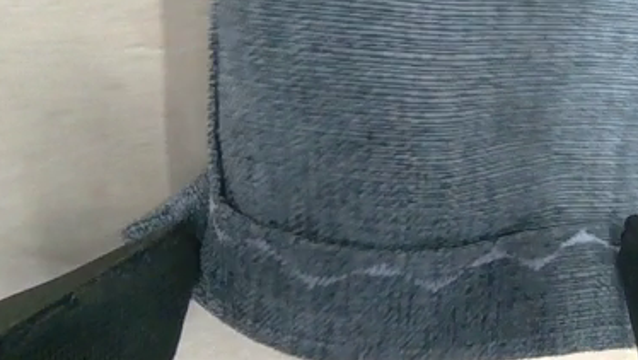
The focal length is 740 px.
distance camera to pixel 623,24: 146 millimetres
camera range to pixel 606,9: 144 millimetres
Distance (pixel 502,224, pixel 606,9): 50 millimetres
pixel 623,24 → pixel 505,29 length: 28 millimetres
real distance pixel 355,217 to pixel 437,214: 17 millimetres
depth at pixel 505,29: 142 millimetres
